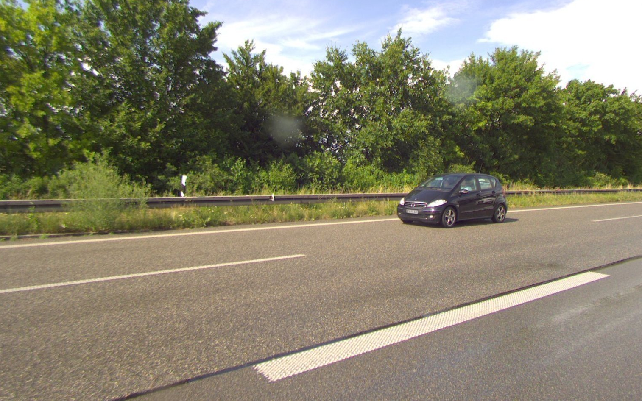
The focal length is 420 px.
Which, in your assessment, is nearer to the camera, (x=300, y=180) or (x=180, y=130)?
(x=180, y=130)

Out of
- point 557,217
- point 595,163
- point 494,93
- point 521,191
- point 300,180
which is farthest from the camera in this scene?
point 595,163

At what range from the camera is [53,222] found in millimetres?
10169

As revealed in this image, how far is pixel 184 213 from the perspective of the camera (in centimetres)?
1198

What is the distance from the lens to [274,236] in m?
9.75

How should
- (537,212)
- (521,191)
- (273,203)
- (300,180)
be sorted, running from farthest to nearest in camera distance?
1. (521,191)
2. (300,180)
3. (537,212)
4. (273,203)

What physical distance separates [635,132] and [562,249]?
35.9 m

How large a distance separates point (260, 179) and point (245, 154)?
204 cm

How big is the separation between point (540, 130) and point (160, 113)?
25.5 meters

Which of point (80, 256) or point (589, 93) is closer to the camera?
point (80, 256)

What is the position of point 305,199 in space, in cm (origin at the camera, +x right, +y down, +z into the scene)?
(-53, -4, 1454)

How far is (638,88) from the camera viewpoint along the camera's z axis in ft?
115

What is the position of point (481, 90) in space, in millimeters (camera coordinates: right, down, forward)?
(9510, -6312, 24438)

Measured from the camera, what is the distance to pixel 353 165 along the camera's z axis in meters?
19.1

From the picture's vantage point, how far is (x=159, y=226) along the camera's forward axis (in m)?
11.5

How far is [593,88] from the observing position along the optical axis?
33.0 m

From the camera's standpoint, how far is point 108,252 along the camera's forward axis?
7760mm

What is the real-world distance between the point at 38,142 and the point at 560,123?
2875 cm

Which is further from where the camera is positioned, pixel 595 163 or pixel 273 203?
pixel 595 163

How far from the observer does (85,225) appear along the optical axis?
34.6 ft

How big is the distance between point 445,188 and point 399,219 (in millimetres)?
1936

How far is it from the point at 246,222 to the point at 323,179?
6214mm

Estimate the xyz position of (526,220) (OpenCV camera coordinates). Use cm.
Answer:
(670, 62, 1364)
